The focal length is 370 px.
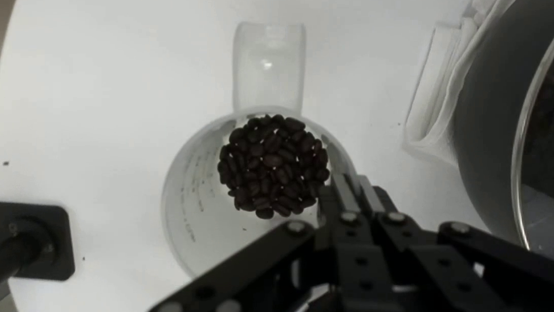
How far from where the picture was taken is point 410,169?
0.31 metres

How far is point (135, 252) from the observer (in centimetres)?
36.1

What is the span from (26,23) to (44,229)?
0.19 metres

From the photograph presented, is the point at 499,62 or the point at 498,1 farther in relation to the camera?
the point at 498,1

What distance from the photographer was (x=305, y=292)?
0.12 metres

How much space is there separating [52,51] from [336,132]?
25.0cm

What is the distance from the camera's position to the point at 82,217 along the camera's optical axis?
357 millimetres

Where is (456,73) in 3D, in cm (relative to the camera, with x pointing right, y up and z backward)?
(13.3, 6.1, -27.6)

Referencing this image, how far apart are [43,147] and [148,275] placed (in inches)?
6.06

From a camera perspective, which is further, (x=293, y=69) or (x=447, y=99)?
(x=293, y=69)

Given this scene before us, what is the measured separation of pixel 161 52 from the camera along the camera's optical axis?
0.31 meters

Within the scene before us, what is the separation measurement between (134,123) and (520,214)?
291mm

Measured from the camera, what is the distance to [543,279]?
98mm

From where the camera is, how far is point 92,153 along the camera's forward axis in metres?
0.34

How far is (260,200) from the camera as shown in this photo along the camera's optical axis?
0.654 ft

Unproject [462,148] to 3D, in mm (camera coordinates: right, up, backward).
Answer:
(133, 5, -266)

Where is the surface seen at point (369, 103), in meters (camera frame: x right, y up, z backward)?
(0.075, 0.042, -0.303)

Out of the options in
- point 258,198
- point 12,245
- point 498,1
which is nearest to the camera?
point 258,198

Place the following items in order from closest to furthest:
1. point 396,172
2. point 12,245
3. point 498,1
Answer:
point 498,1, point 396,172, point 12,245

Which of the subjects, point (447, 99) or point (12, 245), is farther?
point (12, 245)

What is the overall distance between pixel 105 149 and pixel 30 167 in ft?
0.26

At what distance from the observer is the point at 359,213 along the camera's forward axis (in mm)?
133

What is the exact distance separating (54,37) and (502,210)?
356 millimetres
